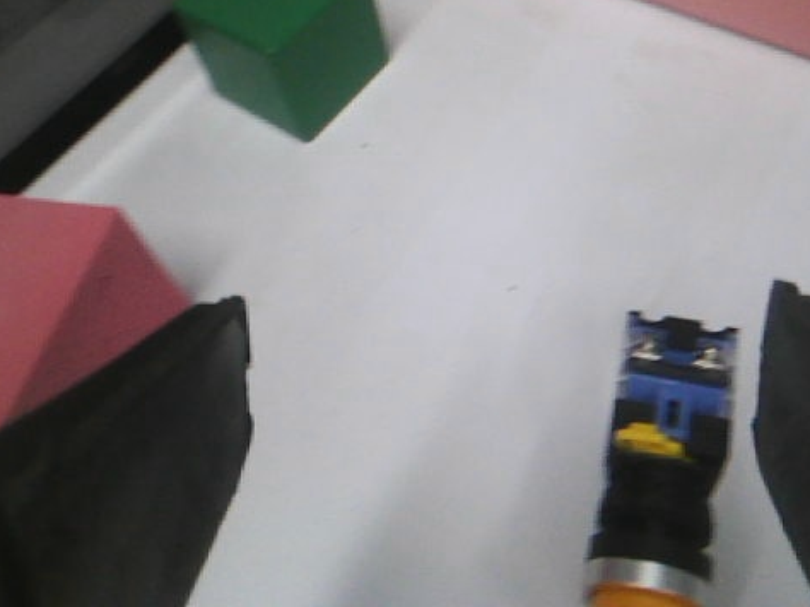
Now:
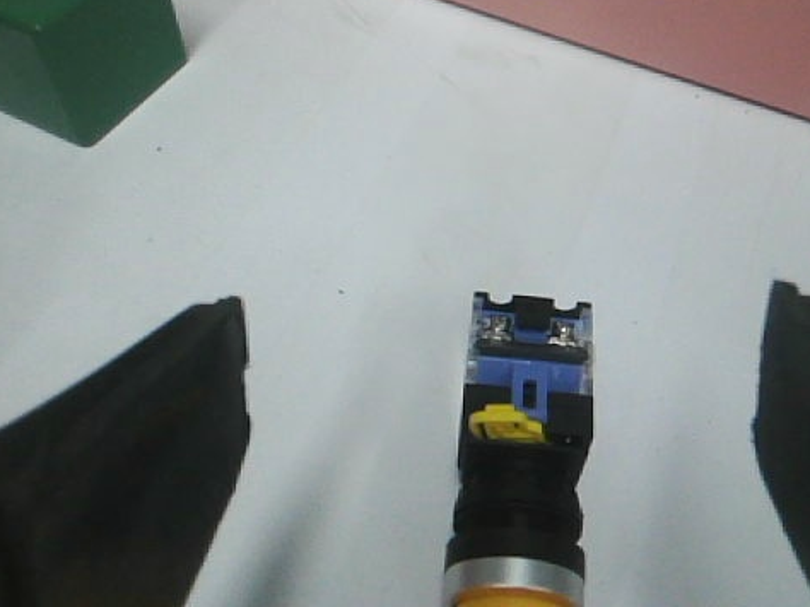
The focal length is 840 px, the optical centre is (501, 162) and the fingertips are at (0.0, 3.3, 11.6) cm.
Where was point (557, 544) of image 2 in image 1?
[685, 552]
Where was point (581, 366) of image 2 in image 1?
[722, 390]
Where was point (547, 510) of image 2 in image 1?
[679, 520]
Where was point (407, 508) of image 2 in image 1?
[557, 504]
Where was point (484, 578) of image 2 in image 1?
[618, 576]
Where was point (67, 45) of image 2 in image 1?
[292, 60]
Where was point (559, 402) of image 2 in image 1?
[698, 423]
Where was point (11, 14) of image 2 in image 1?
[249, 37]
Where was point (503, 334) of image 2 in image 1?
[652, 353]
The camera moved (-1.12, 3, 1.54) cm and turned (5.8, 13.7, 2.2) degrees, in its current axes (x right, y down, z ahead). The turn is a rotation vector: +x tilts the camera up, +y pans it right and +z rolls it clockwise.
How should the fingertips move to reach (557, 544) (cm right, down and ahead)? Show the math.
Match in image 1: (685, 552)
Lens distortion: small
Without the rotation = (685, 552) rotated by (-5.8, -13.7, -2.2) degrees = (502, 645)
Disparity in y = 645 - 544 = 101 px
Pixels from centre = 645 - 162 = 483 px
Depth = (focal length × move down - pixels from centre × move ahead) / disparity = (840 × 3 - 483 × 1.54) / 101 = (2520 - 743.82) / 101 = 1776.18 / 101 = 17.6 cm
Right of the camera = (x - centre x) × depth / focal length = (557 - 501) × 17.6 / 840 = 1.2 cm
Down from the camera = (y - centre y) × depth / focal length = (544 - 162) × 17.6 / 840 = 8.0 cm
Offset = (right, down, depth) - fingertips = (1.2, 8.0, 17.6) - (0.0, 3.3, 11.6) = (1.2, 4.7, 6.0) cm
Between the fingers? no
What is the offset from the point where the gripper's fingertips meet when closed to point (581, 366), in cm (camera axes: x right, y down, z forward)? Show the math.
Match in image 1: (722, 390)
Lens distortion: small
Without the rotation = (722, 390) rotated by (-5.8, -13.7, -2.2) degrees = (530, 470)
Disparity in y = 470 - 366 = 104 px
Pixels from centre = 470 - 162 = 308 px
Depth = (focal length × move down - pixels from centre × move ahead) / disparity = (840 × 3 - 308 × 1.54) / 104 = (2520 - 474.32) / 104 = 2045.68 / 104 = 19.7 cm
Right of the camera = (x - centre x) × depth / focal length = (581 - 501) × 19.7 / 840 = 1.9 cm
Down from the camera = (y - centre y) × depth / focal length = (366 - 162) × 19.7 / 840 = 4.8 cm
Offset = (right, down, depth) - fingertips = (1.9, 4.8, 19.7) - (0.0, 3.3, 11.6) = (1.9, 1.5, 8.1) cm
Between the fingers? no
